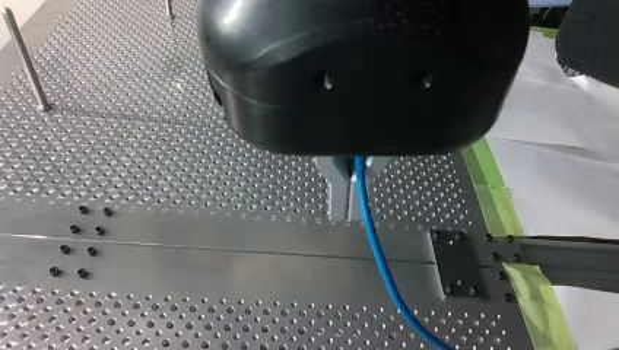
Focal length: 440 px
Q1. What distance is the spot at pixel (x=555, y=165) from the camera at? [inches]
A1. 28.6

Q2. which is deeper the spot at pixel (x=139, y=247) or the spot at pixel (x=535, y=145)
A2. spot at pixel (x=535, y=145)

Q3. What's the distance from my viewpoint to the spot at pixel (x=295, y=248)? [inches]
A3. 21.9

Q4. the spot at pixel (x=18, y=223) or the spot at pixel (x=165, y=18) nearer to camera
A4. spot at pixel (x=18, y=223)

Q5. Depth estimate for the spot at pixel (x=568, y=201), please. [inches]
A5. 26.4

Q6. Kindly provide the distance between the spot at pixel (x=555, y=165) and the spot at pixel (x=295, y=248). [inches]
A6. 18.2

